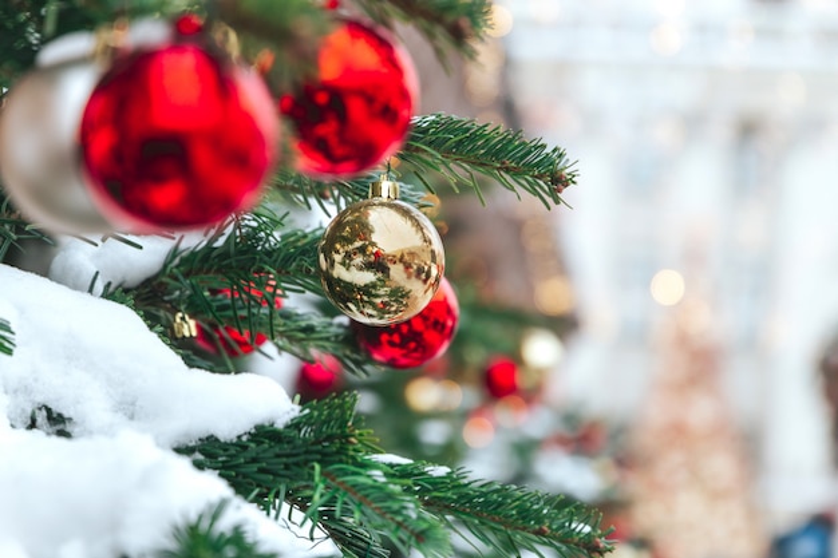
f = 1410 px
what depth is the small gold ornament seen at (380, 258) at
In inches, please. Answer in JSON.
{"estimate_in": 28.4}
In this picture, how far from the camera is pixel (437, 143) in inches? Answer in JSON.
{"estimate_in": 29.0}
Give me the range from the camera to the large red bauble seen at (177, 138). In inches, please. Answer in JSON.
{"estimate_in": 20.5}
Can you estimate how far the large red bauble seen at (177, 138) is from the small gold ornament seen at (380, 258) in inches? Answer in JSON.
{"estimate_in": 8.5}
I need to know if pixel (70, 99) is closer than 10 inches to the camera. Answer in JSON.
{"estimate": false}
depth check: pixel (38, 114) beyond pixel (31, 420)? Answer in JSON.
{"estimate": false}
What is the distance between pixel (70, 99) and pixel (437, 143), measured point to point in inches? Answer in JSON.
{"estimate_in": 9.6}
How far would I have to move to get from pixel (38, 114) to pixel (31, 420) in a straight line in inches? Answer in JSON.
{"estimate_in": 7.6}
